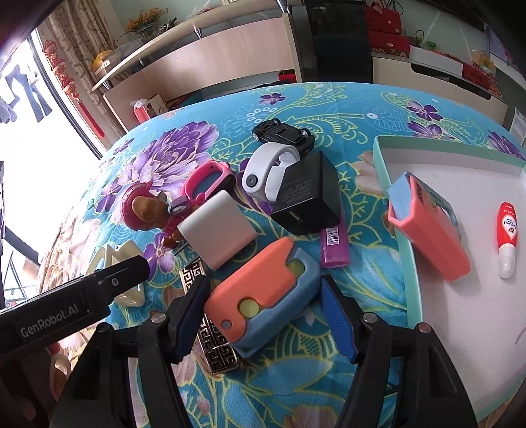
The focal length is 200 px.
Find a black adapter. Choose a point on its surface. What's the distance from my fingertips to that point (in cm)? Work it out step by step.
Where the fingertips would meet: at (263, 282), depth ≈ 12.9 cm
Black adapter: at (307, 201), depth ≈ 11.8 cm
Forward = object depth − fingertip depth = 11.8 − 12.9 = -1.1 cm
Right of the fingertips ≈ 2.6 cm
Down from the fingertips ≈ -5.2 cm
Total distance = √(forward² + right² + down²) = √((-1.1)² + 2.6² + (-5.2)²) = 5.9 cm
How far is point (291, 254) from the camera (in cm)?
11.9
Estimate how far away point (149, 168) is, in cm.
26.1
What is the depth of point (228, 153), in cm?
22.3
